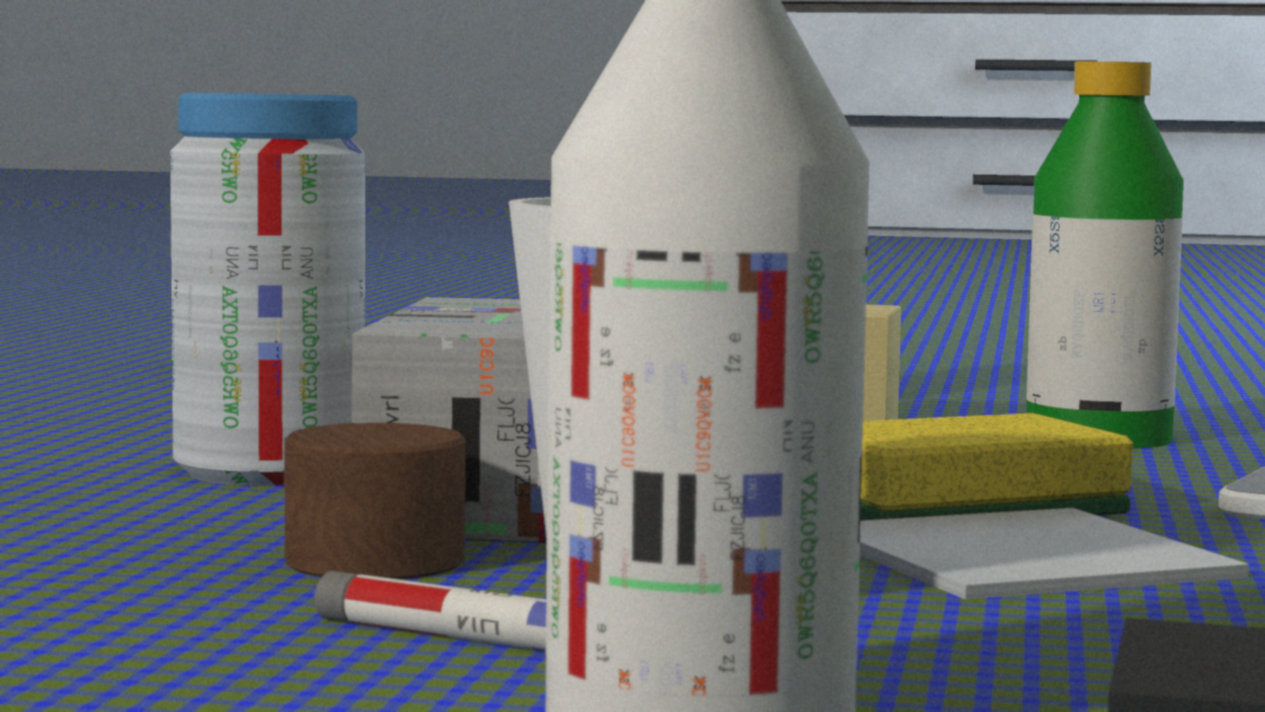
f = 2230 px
[request] For this image, determine the depth of the marker at pixel (433, 609). [cm] Number only.
[reply] 54.9
[request] Depth check: is the bottle at pixel (1107, 264) in front of the cylinder at pixel (374, 500) from the camera's point of view?
[reply] nope
[request] Can you tell how much farther the camera is from the jar at pixel (263, 276) than from pixel (955, 686), in cm? Number only.
[reply] 23.7
[request] I'm trying to tell which is farther from the camera, pixel (885, 103) or pixel (867, 524).
[reply] pixel (885, 103)
